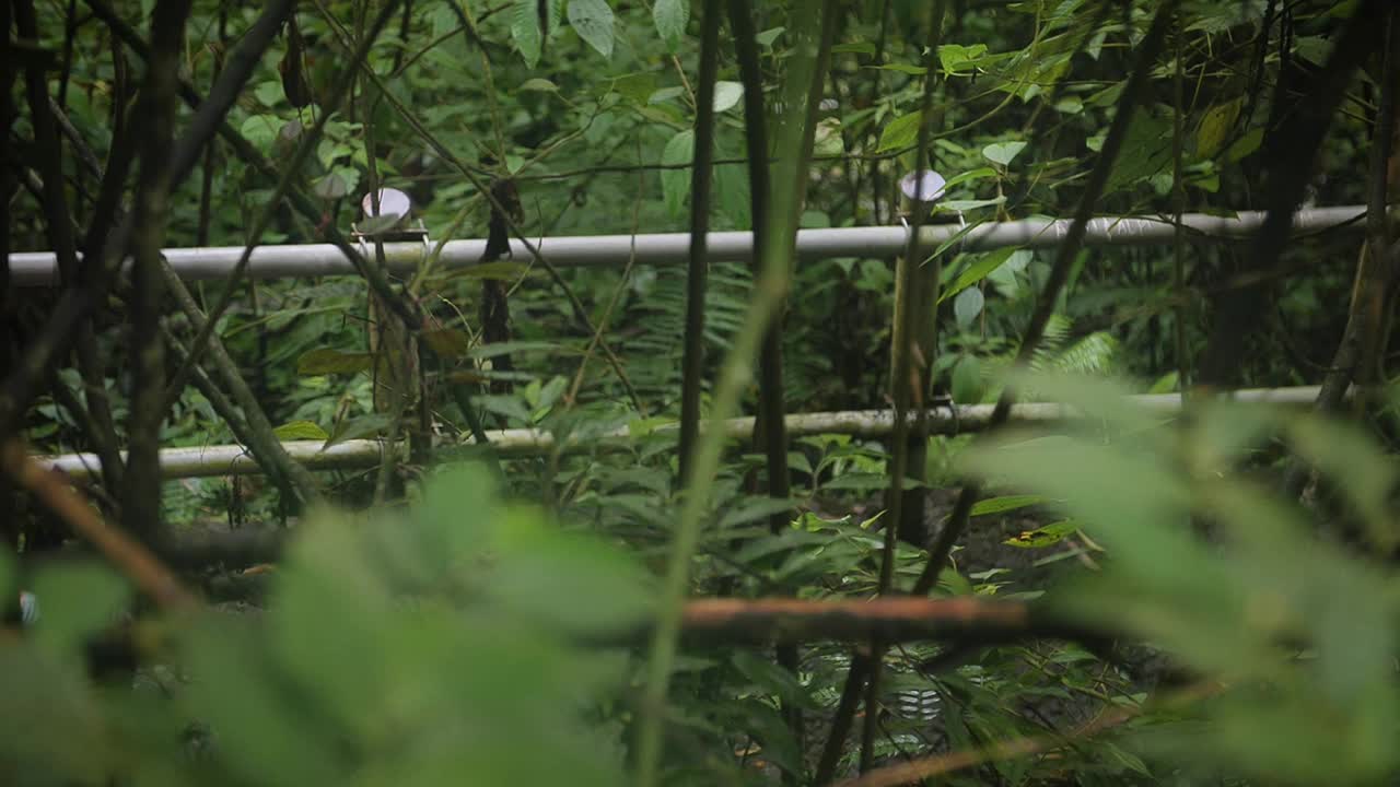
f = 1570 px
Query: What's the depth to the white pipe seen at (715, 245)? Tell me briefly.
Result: Depth: 3.59 m.
